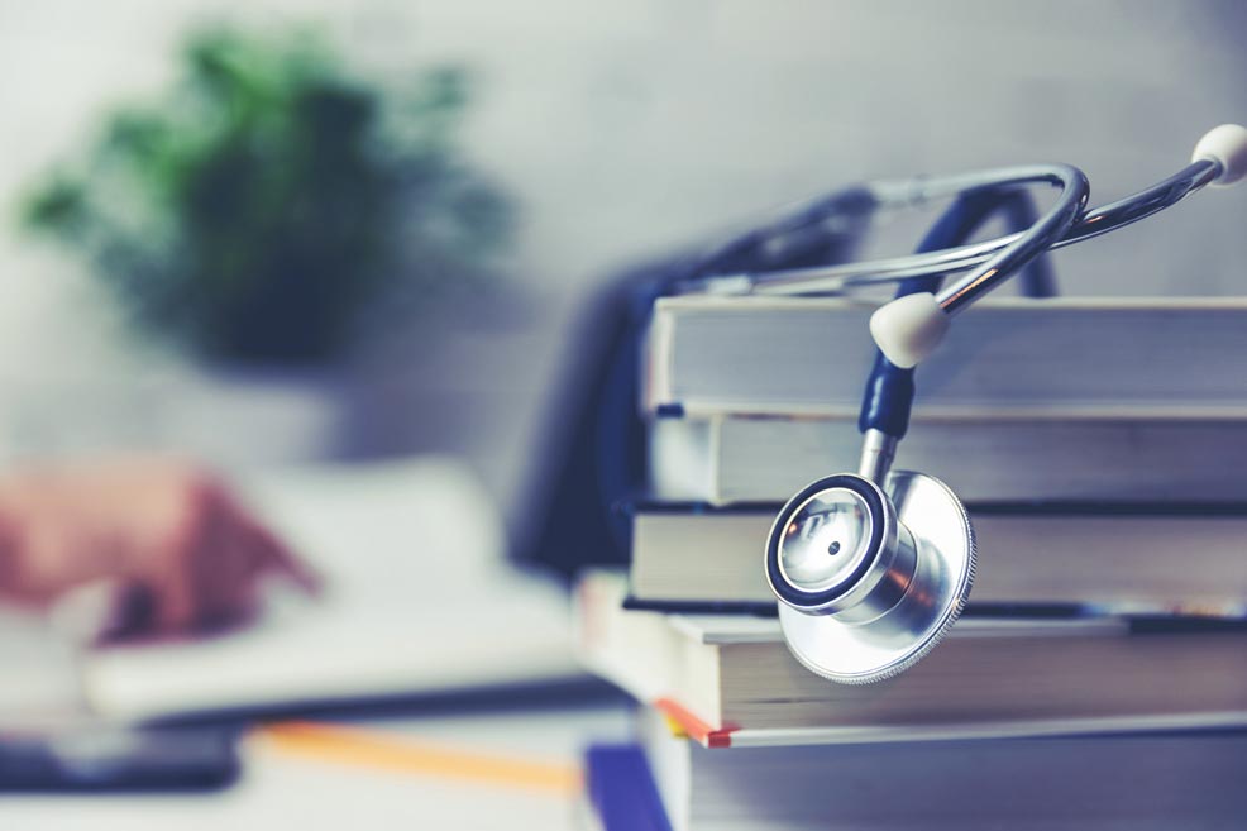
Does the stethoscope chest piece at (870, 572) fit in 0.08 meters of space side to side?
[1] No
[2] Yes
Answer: [2]
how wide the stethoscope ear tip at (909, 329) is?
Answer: 1.2 centimeters.
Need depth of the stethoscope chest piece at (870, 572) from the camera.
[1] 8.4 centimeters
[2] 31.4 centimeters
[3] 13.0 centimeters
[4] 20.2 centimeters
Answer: [2]
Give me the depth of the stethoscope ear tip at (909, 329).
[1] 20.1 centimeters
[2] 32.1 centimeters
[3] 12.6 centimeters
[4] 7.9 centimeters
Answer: [2]
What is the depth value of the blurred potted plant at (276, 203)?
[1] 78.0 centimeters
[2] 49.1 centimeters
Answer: [1]
